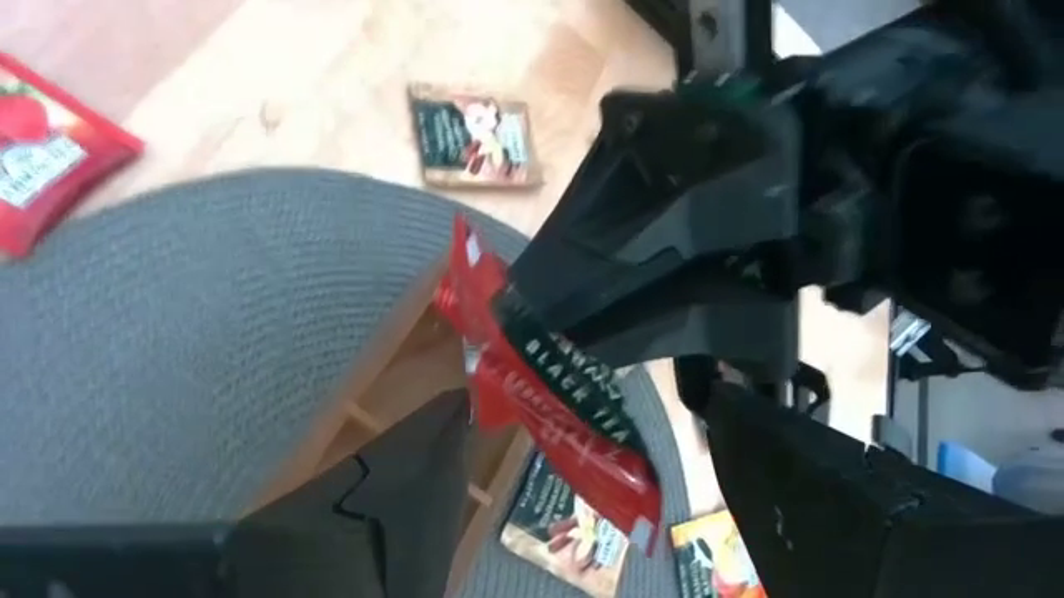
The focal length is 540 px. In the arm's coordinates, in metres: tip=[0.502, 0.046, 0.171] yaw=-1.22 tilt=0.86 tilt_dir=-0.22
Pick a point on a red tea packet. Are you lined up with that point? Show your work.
Red tea packet: at (64, 147)
Spot straight below the gripper: (586, 398)
Offset right in the picture ≈ -0.130 m
Offset up in the picture ≈ 0.107 m
Picture right, in the arm's axes = (cos(yaw), sin(yaw)) = (cos(-1.22), sin(-1.22)) = (0.344, -0.939)
Picture up, in the arm's axes = (-sin(yaw), cos(yaw)) = (0.939, 0.344)
Move = offset right * picture right + offset up * picture up = -0.130 * (0.344, -0.939) + 0.107 * (0.939, 0.344) = (0.056, 0.159) m
New position = tip + move = (0.502, 0.046) + (0.056, 0.159) = (0.558, 0.205) m
Distance to move = sqrt(0.056^2 + 0.159^2) = 0.169 m
Lined up (within 0.02 m)? 0.169 >= 0.02, so no
